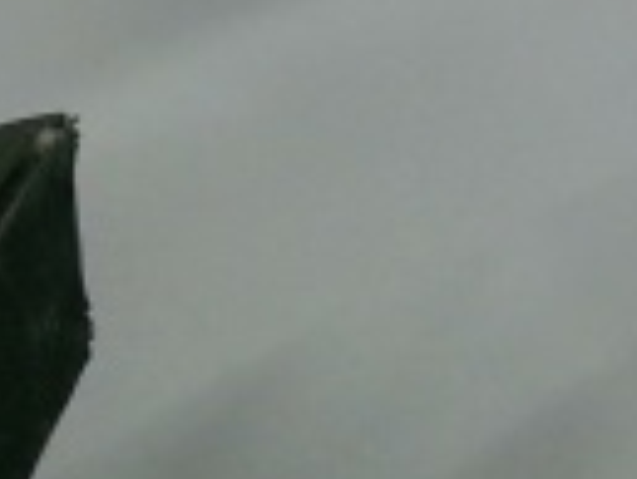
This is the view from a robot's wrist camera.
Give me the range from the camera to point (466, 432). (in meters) Depth: 0.130 m.
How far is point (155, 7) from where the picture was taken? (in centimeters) That's 16.4 cm.
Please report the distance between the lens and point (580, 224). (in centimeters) Maybe 14.7 cm.
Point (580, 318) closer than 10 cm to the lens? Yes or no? no
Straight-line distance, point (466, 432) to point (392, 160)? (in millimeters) Roughly 40 mm.
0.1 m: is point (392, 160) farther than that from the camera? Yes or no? yes
